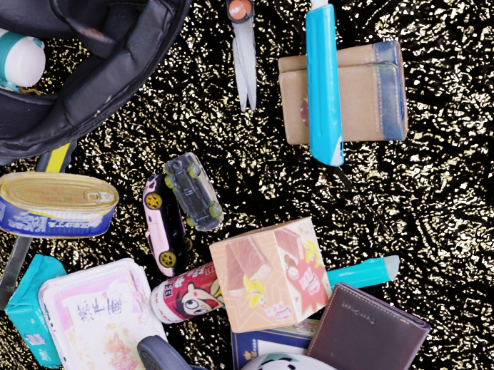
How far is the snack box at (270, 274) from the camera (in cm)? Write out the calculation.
Opposite edges: (222, 294), (324, 265)
Actual span ≈ 11.0 cm
Apparent span = √((324 - 222)² + (294 - 265)²) = 106 px
Focal length ≈ 660 px
Depth = focal length · actual span / apparent span = 660 · 11.0 / 106 = 68.5 cm
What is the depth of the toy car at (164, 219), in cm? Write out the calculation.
Opposite edges: (148, 178), (180, 273)
Actual span ≈ 11.7 cm
Apparent span = √((180 - 148)² + (273 - 178)²) = 100 px
Depth = focal length · actual span / apparent span = 660 · 11.7 / 100 = 77.2 cm
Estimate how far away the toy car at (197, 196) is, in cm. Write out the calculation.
Opposite edges: (175, 157), (212, 229)
Actual span ≈ 9.1 cm
Apparent span = √((212 - 175)² + (229 - 157)²) = 81 px
Depth = focal length · actual span / apparent span = 660 · 9.1 / 81 = 74.1 cm
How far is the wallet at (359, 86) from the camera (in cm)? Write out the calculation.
Opposite edges: (280, 92), (405, 92)
Actual span ≈ 11.7 cm
Apparent span = 405 - 280 = 125 px
Depth = focal length · actual span / apparent span = 660 · 11.7 / 125 = 61.8 cm
